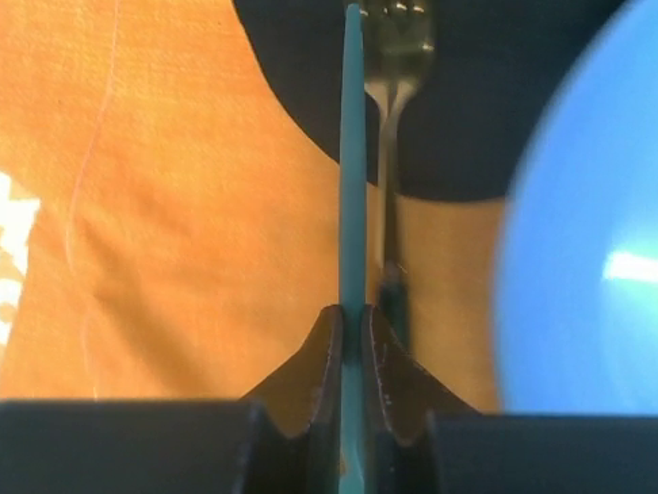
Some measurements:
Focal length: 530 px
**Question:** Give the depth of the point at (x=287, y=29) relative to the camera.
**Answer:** approximately 16.2 centimetres

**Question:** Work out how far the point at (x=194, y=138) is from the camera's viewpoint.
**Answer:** approximately 17.5 centimetres

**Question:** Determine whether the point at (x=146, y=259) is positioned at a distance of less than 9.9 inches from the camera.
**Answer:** yes

